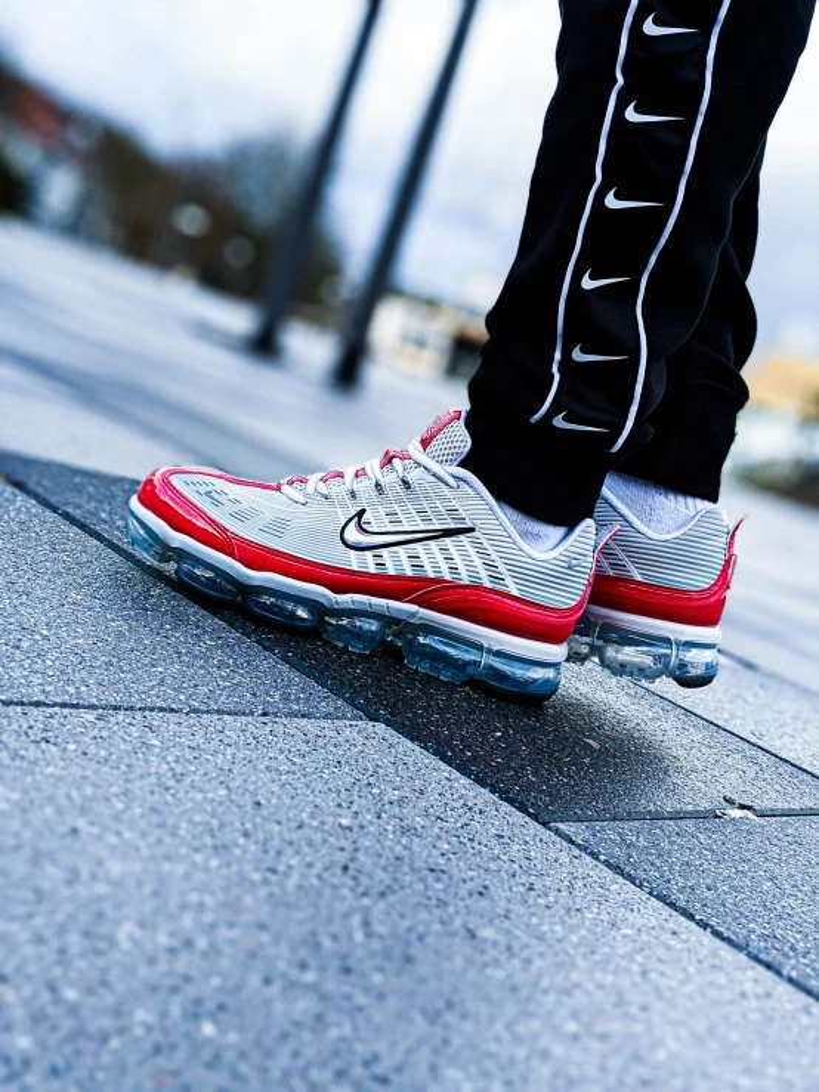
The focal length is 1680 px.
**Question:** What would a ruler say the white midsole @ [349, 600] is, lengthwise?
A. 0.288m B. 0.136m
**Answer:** A. 0.288m

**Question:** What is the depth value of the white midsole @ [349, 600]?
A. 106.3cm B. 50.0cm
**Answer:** A. 106.3cm

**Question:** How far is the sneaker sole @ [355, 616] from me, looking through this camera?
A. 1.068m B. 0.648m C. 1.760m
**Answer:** A. 1.068m

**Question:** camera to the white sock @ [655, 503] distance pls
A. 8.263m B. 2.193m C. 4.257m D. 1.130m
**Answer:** D. 1.130m

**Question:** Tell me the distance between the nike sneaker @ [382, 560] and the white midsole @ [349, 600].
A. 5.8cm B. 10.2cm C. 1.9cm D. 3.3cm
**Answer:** D. 3.3cm

